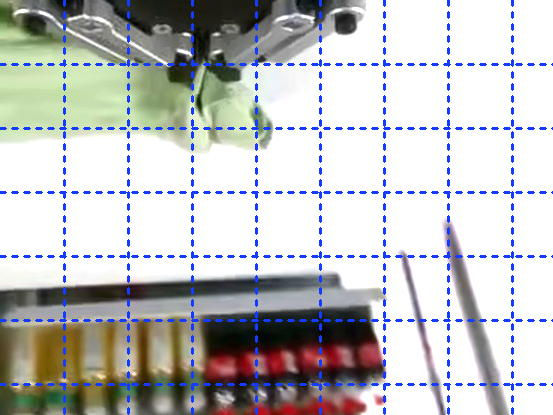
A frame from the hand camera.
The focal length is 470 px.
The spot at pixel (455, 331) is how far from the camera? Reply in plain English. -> Maybe 1992 mm.
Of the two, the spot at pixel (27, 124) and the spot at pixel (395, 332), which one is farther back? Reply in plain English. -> I think the spot at pixel (395, 332).
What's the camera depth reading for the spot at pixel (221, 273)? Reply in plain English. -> The spot at pixel (221, 273) sits about 572 mm away.
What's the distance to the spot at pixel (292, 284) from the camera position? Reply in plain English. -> Somewhere near 1378 mm.
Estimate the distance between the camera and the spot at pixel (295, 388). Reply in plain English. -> The camera is 1089 mm from the spot at pixel (295, 388).
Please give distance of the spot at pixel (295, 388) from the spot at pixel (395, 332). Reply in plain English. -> About 876 mm apart.
